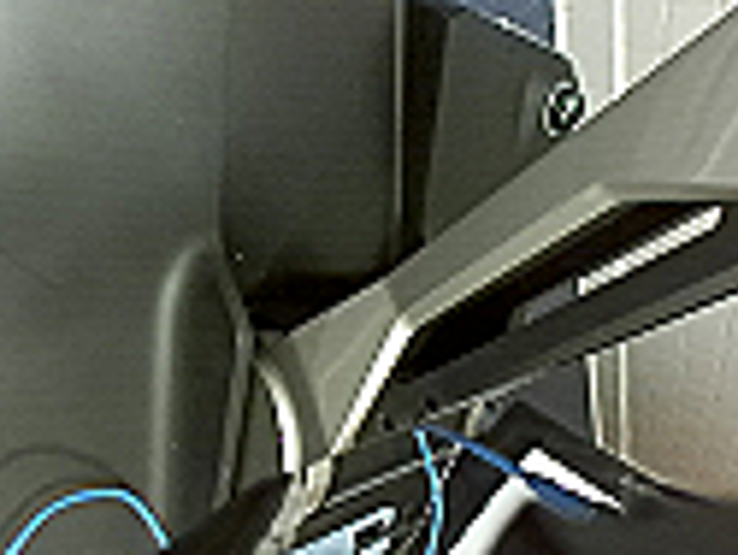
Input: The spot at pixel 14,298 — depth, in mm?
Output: 260 millimeters.
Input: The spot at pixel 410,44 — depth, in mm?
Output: 446 millimeters.
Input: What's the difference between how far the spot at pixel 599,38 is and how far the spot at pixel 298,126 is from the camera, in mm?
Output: 549 millimeters.
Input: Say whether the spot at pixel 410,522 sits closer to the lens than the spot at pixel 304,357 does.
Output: No.
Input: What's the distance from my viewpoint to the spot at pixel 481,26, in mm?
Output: 454 millimeters.
